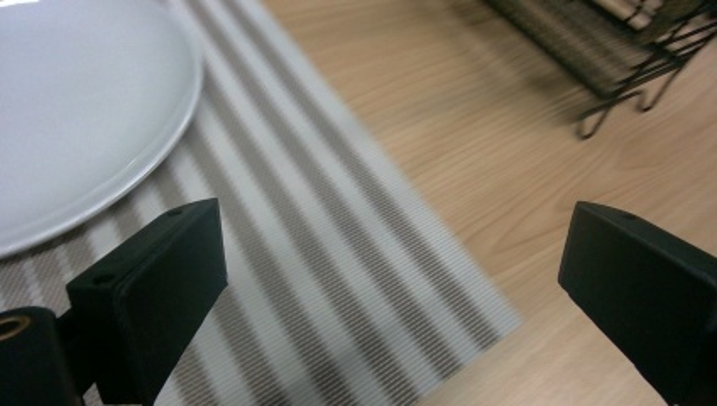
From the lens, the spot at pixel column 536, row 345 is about 0.166 meters away.
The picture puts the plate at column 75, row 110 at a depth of 0.201 meters.
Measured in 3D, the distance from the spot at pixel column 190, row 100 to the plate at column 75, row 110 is 0.069 meters.
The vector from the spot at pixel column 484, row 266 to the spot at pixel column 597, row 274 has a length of 0.105 meters.
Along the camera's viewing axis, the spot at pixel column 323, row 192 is 0.195 meters out.
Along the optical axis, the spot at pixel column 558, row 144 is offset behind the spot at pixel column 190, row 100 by 0.038 meters.
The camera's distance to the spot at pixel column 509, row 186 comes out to 0.210 meters.
